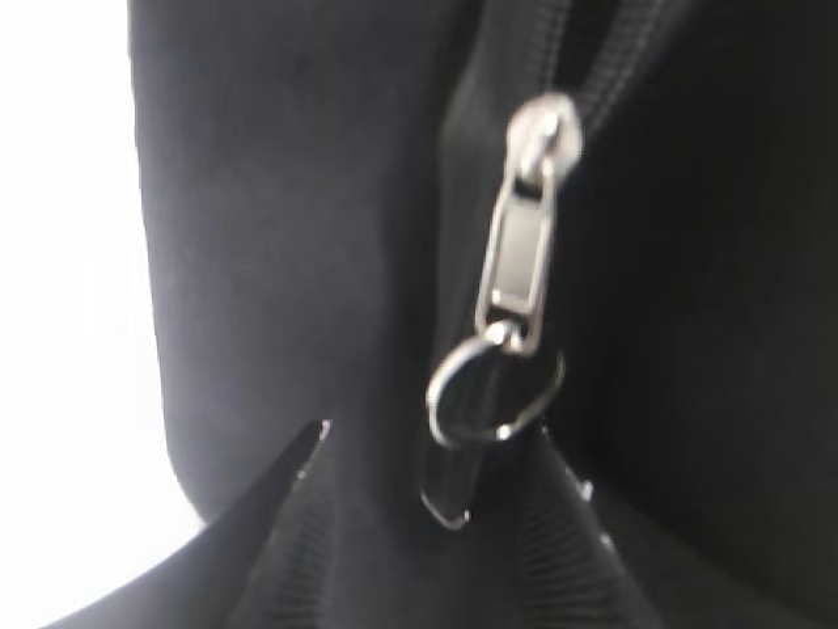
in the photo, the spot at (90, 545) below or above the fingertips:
below
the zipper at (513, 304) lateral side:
right
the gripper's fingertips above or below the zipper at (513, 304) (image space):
below
